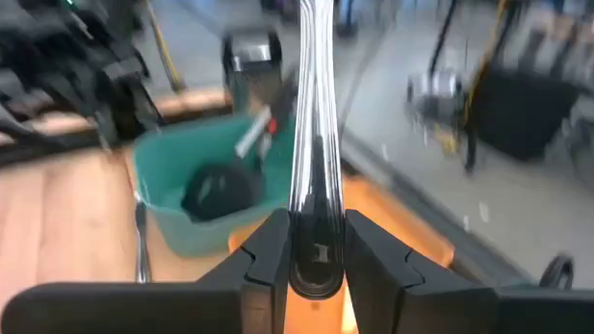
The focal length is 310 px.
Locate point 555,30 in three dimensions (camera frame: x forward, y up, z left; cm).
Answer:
(223.5, 97.3, -183.7)

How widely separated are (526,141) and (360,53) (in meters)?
2.431

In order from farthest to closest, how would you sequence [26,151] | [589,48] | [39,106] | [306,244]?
[589,48], [26,151], [39,106], [306,244]

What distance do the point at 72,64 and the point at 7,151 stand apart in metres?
0.349

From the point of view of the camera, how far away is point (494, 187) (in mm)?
2097

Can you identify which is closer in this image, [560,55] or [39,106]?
[39,106]

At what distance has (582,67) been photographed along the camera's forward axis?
221.1cm

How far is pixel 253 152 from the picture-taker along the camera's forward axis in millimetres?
553

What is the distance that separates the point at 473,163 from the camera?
7.544 ft

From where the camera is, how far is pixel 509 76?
2.074m

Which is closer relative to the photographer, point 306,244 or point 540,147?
point 306,244

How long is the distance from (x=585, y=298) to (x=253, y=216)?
0.410m

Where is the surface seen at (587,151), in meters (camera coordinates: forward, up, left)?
(2.418, 0.119, -2.242)

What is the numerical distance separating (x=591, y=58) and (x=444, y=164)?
1208mm

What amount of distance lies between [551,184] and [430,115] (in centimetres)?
102.3

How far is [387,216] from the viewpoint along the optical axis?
51.9 cm

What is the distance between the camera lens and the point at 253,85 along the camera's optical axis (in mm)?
618

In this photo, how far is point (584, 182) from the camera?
86.74 inches

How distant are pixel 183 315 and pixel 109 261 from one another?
50.1 centimetres

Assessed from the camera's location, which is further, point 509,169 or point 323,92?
point 509,169

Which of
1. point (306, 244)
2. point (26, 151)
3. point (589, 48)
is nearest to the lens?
point (306, 244)

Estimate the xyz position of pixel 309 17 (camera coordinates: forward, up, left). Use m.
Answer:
(0.101, 0.049, -0.004)

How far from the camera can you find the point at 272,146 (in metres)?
0.587
